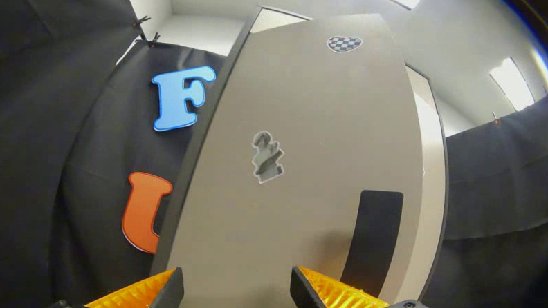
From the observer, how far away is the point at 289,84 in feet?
0.929

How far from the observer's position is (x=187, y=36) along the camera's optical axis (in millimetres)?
1652

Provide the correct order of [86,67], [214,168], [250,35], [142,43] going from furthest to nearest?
1. [142,43]
2. [86,67]
3. [250,35]
4. [214,168]

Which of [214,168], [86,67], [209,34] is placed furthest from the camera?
[209,34]

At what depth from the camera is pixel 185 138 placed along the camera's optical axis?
0.822 metres

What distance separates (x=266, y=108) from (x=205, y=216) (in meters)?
0.170

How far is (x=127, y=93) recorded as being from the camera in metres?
0.759

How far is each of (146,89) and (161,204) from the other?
1.858ft

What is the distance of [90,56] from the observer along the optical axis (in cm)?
54.7

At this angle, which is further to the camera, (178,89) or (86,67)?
(178,89)

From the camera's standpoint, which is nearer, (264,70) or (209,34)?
(264,70)

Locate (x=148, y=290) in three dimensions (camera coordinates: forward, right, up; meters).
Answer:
(0.091, -0.072, -0.091)

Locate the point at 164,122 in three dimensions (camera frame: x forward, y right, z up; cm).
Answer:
(80.6, -43.5, 15.3)

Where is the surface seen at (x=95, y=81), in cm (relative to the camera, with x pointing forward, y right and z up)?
(62.7, -68.8, 35.6)

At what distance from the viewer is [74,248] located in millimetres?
463

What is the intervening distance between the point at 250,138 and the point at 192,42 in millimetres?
1892

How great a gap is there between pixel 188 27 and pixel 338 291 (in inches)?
91.81

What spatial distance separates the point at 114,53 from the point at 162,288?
1.049 m

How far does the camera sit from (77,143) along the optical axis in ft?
1.913

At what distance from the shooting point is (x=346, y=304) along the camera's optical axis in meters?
0.088

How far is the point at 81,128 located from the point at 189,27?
167.8 cm

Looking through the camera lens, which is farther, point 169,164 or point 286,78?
point 169,164

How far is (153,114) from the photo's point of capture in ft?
2.612
